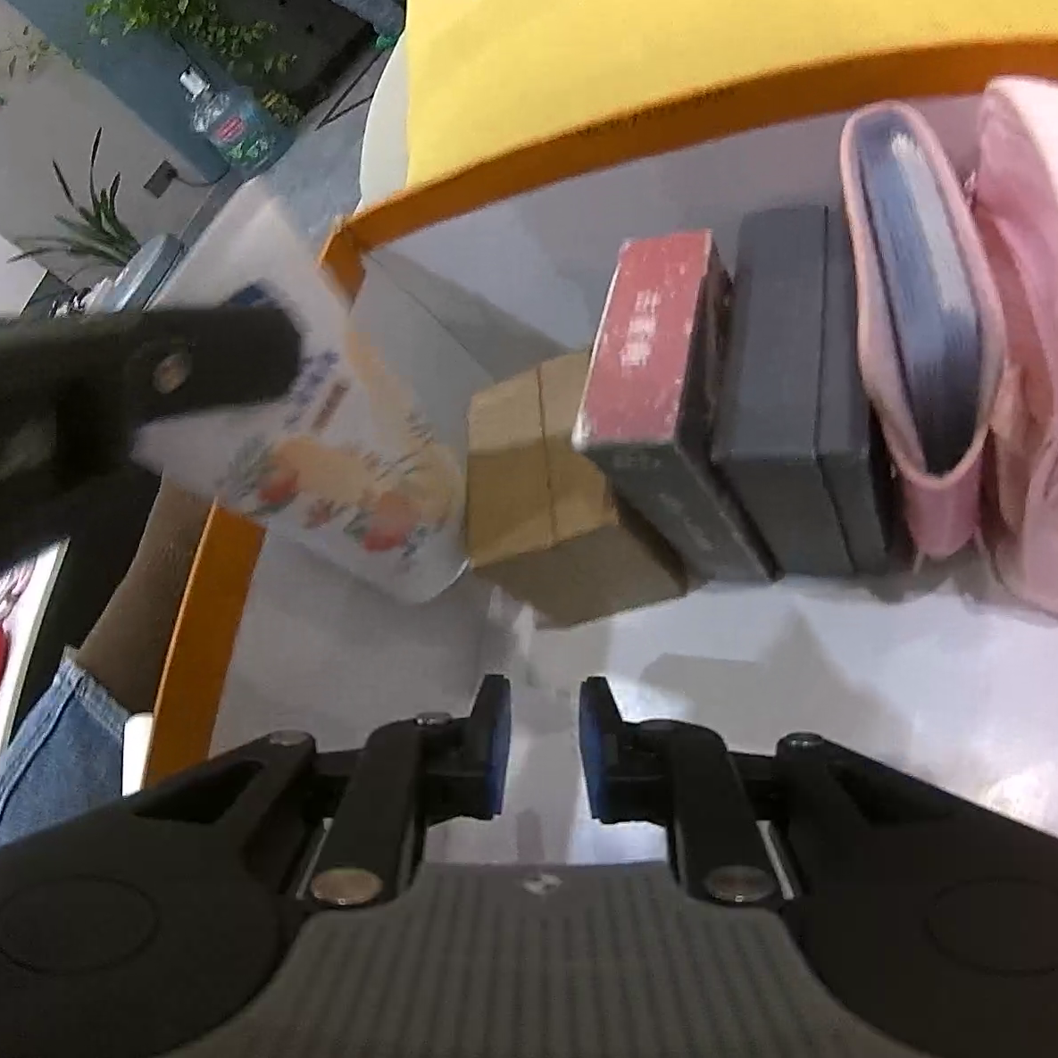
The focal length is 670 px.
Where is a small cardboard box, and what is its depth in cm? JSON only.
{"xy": [548, 534], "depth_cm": 15.9}
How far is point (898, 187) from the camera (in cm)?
9.3
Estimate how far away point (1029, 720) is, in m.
0.127
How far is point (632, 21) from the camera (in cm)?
20.2
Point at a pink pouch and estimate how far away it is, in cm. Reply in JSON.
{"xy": [940, 506], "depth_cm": 11.9}
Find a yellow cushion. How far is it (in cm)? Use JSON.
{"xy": [534, 35], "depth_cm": 22.7}
